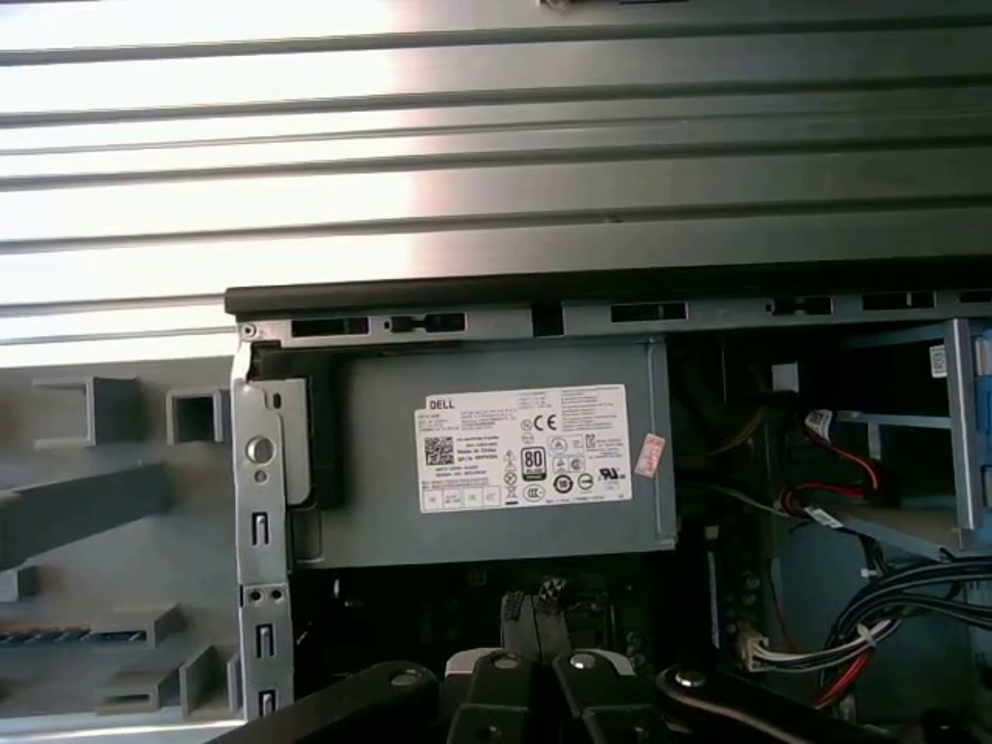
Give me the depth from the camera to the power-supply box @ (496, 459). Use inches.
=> 8.8 inches
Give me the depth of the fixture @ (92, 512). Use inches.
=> 11.8 inches
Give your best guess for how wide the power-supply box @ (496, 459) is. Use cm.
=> 7.8 centimeters
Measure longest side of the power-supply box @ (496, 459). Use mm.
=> 127 millimeters
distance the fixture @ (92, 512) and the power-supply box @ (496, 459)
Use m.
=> 0.216 meters
